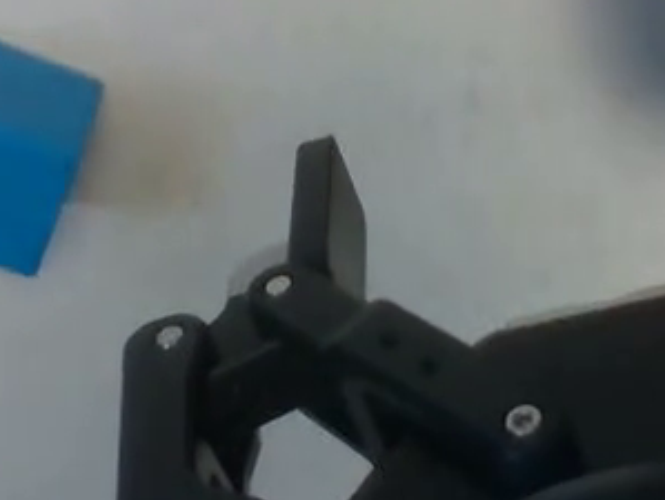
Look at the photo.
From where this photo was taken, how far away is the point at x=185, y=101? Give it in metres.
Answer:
It's roughly 0.439 m from the lens.
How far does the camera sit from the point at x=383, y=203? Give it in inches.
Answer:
Roughly 18.0 in.
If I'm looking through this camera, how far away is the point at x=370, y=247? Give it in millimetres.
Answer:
Depth: 467 mm.
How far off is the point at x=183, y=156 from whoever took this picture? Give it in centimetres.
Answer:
Around 45.0 cm.
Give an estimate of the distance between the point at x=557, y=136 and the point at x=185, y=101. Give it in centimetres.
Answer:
Somewhere around 12.1 cm.
